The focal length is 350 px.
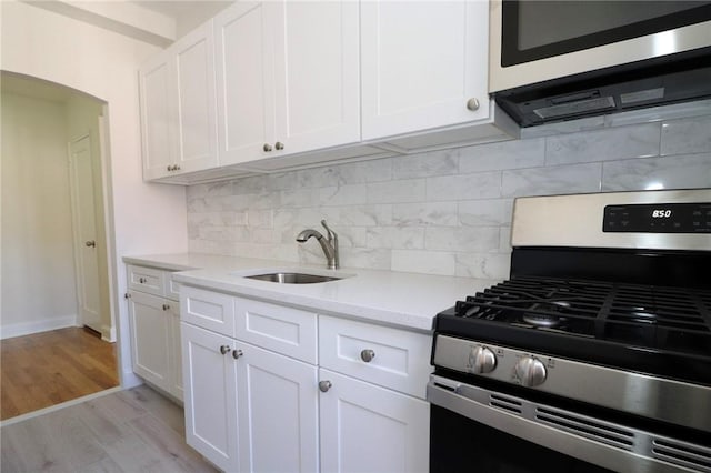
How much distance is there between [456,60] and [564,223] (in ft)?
2.00

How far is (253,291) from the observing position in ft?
4.16

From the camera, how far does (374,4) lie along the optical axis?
1231 mm

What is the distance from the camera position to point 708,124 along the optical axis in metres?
0.99

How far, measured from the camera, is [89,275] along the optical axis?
3.78 m

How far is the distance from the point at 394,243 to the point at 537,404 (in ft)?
3.35

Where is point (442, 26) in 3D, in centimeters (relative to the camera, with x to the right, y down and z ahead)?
(27, -64, 108)

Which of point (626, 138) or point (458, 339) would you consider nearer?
point (458, 339)

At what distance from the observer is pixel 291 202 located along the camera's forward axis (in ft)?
6.79

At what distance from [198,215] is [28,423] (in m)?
1.58

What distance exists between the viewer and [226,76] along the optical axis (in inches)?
72.9

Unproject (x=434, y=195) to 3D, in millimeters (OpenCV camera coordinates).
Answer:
(334, -170, 1489)

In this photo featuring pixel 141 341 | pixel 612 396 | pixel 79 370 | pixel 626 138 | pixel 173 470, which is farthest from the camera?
pixel 79 370

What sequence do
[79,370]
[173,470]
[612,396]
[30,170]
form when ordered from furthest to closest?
[30,170] → [79,370] → [173,470] → [612,396]

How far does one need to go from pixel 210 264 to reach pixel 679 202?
197 centimetres

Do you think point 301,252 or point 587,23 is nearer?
point 587,23

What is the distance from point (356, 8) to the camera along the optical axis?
129 centimetres

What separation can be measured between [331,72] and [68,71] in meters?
1.97

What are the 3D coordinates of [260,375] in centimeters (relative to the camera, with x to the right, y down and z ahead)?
(-35, 51, 129)

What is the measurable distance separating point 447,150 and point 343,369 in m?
0.94

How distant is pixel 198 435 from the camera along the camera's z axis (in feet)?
5.30

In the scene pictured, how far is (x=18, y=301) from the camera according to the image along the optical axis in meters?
3.67

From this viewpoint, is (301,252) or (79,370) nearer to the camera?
(301,252)
